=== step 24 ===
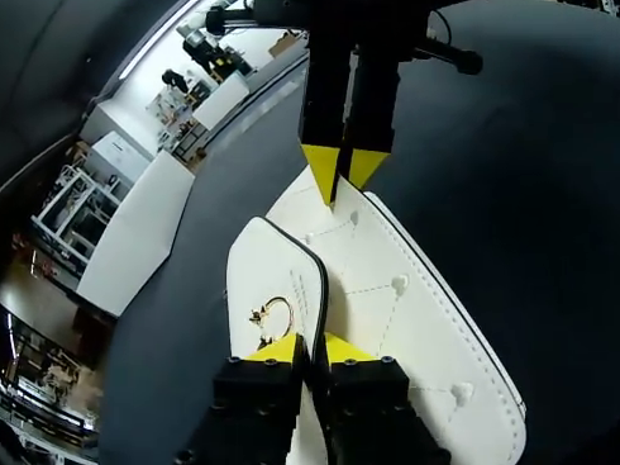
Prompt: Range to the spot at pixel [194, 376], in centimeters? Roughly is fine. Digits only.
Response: 24

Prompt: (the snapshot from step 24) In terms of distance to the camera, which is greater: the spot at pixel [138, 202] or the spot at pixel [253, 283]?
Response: spot at pixel [138, 202]

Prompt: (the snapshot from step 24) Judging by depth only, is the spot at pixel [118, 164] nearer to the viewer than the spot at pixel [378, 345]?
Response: no

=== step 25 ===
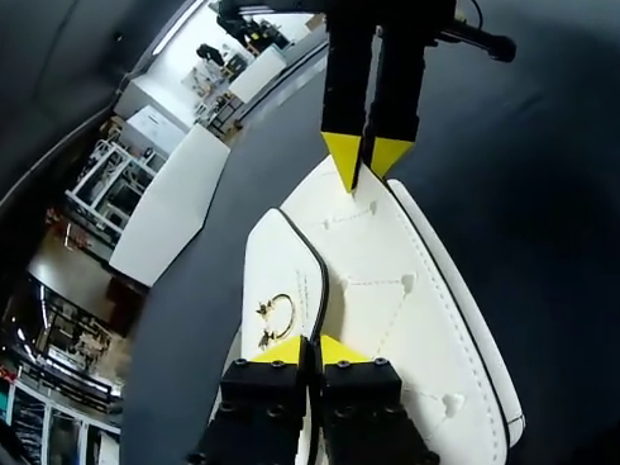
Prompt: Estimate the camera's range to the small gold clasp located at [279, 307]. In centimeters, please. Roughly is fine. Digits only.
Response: 15

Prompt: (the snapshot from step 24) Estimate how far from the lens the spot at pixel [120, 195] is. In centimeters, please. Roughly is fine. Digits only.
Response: 382

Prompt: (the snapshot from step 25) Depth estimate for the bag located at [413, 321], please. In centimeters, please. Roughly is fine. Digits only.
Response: 9

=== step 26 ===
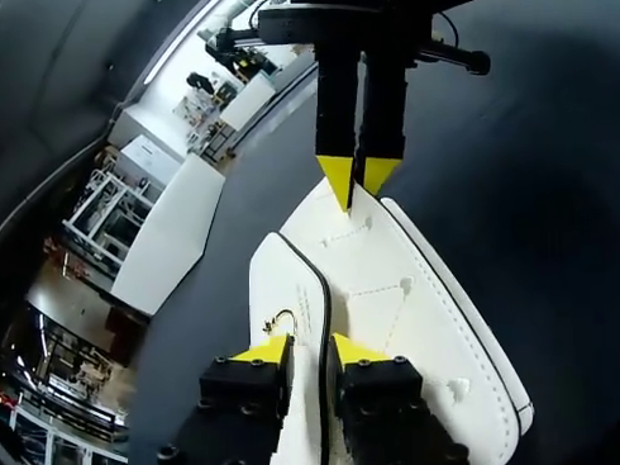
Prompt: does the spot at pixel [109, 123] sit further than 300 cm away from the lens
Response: yes

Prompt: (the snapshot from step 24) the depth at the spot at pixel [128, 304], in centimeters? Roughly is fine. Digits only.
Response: 55

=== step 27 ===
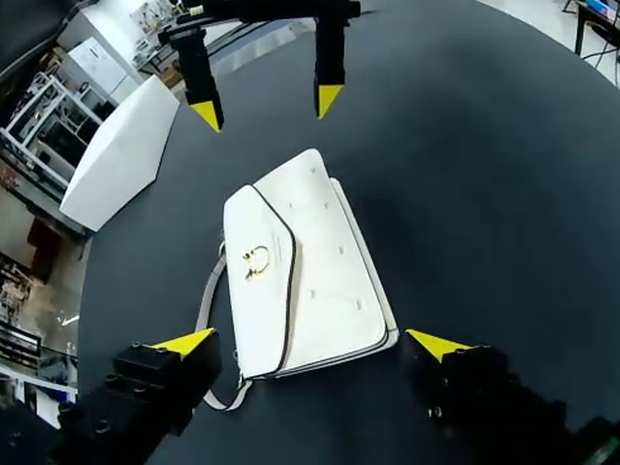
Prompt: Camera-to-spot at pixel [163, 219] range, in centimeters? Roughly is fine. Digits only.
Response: 44

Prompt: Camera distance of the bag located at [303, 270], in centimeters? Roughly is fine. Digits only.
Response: 22

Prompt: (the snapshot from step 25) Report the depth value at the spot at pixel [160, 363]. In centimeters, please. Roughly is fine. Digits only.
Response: 36

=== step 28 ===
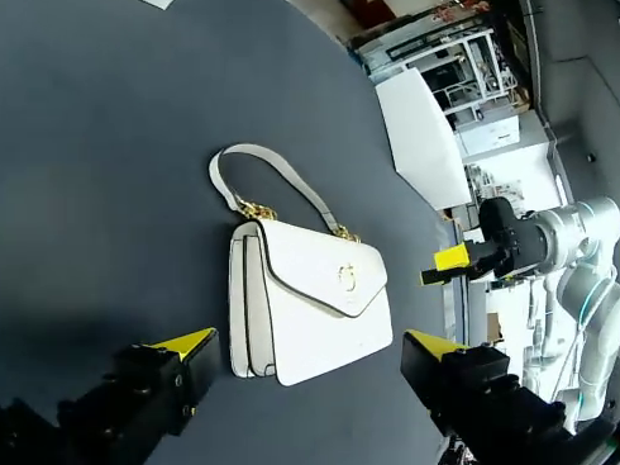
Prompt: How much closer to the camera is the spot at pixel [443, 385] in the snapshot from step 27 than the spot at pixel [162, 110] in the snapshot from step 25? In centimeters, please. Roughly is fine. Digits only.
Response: 458

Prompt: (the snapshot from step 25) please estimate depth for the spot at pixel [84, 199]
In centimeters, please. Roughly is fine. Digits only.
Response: 270

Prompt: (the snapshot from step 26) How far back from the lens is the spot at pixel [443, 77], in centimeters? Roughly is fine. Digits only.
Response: 27

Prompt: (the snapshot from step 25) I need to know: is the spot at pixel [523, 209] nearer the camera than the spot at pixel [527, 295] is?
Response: no

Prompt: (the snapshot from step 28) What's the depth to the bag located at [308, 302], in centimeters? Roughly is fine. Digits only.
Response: 22

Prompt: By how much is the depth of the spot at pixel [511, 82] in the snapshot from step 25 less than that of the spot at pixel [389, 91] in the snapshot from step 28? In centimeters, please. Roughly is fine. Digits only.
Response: 53

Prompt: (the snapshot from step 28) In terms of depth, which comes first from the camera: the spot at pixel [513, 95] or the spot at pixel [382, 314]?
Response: spot at pixel [382, 314]

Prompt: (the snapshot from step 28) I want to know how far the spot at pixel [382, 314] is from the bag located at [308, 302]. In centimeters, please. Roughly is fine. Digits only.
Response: 14

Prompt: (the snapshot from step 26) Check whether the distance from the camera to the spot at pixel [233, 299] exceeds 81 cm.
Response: no

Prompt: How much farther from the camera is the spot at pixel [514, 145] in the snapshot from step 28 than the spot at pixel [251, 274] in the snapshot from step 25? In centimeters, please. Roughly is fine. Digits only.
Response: 398

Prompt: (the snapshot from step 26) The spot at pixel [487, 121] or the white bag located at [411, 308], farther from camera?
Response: spot at pixel [487, 121]

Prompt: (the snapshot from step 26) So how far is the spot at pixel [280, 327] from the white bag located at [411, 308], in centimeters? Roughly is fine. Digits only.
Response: 9

